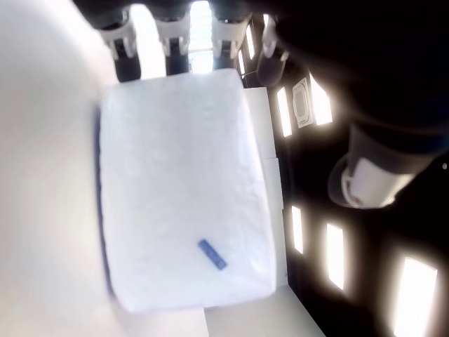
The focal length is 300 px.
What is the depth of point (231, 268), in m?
0.107
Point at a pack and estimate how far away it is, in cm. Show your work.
Location: (184, 190)
Edges: (101, 202), (264, 181)
Apparent size = √((264 - 101)² + (202 - 181)²) = 164 px
Actual size ≈ 6.5 cm
Distance from the camera = focal length · actual size / apparent size = 300 · 6.5 / 164 = 11.9 cm
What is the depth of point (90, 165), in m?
0.113
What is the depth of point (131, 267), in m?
0.104
